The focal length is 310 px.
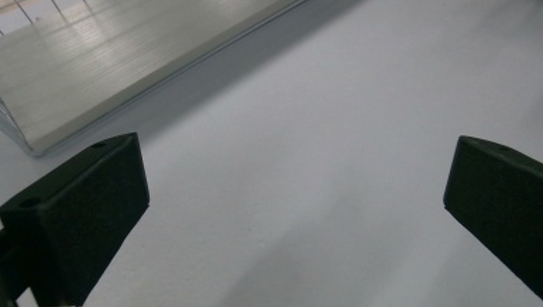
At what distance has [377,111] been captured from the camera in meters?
0.20

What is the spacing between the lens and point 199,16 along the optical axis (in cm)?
26.3

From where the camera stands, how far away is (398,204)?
0.16 meters

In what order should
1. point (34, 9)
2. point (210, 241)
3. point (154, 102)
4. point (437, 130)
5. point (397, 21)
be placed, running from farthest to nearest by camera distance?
point (34, 9) > point (397, 21) > point (154, 102) > point (437, 130) > point (210, 241)

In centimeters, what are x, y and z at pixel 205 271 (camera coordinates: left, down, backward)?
(3.2, 5.8, -15.0)

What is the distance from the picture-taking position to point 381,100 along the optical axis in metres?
0.21

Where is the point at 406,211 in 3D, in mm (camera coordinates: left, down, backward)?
(-72, 31, -162)

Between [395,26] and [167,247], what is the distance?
24.8 centimetres

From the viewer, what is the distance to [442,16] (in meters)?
0.26

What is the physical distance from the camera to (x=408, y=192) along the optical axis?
0.553 feet

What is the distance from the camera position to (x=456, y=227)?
0.15 m

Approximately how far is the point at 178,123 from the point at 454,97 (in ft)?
0.63

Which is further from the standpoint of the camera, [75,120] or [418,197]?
[75,120]

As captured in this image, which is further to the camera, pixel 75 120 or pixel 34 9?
pixel 34 9

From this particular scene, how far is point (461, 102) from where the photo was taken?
0.672ft

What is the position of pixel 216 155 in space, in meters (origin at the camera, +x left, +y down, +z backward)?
(0.035, 0.001, -0.192)

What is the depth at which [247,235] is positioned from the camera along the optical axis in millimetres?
159

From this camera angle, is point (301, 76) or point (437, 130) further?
point (301, 76)

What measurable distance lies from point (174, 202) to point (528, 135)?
0.22 metres

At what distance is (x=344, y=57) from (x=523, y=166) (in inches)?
7.49

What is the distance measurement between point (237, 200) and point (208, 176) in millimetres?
25

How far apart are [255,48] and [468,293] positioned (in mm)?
217

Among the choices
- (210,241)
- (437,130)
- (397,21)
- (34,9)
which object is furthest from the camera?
(34,9)
